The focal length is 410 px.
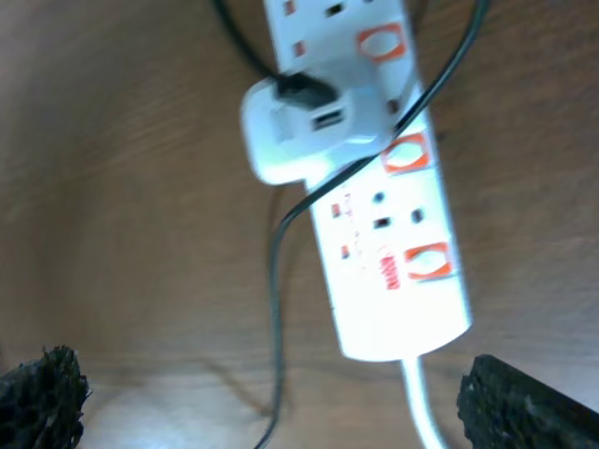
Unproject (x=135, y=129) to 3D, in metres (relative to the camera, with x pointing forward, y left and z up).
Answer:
(0.289, 0.120, 0.070)

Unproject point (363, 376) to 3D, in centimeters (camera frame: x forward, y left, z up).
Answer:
(24.8, -3.9, -9.2)

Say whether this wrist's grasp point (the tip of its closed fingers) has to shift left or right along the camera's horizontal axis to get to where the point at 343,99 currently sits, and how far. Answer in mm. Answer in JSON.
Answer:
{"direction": "right", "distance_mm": 24}

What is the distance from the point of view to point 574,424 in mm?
65

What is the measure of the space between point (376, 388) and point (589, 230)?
0.14m

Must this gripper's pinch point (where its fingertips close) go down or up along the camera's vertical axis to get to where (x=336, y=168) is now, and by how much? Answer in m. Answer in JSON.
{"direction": "up", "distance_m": 0.060}

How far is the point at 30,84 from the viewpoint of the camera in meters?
0.33

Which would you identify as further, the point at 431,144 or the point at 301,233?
the point at 301,233

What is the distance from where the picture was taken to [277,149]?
0.611 feet

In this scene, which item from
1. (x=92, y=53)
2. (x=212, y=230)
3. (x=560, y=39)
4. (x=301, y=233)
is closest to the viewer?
(x=560, y=39)

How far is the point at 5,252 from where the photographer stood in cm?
36.3

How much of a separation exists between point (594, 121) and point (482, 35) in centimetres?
6.6

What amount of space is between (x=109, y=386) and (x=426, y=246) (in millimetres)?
286

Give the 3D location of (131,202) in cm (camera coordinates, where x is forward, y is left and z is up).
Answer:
(29.8, 12.7, 1.6)

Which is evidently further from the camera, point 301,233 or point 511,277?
point 301,233

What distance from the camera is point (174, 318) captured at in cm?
29.6

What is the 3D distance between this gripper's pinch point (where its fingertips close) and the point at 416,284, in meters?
0.13

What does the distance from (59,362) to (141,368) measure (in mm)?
257

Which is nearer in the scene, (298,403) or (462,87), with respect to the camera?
(462,87)

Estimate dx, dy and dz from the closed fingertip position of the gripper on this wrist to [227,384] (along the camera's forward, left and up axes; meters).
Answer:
(0.191, 0.046, -0.079)

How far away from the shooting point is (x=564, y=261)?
0.20m

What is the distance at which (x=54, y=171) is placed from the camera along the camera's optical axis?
32.6cm

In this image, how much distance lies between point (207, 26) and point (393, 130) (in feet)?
0.50

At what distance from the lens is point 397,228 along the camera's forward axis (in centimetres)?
20.4

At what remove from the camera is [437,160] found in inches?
8.56

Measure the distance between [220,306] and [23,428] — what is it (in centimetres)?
20.9

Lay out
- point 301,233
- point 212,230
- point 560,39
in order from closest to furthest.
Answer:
point 560,39 → point 301,233 → point 212,230
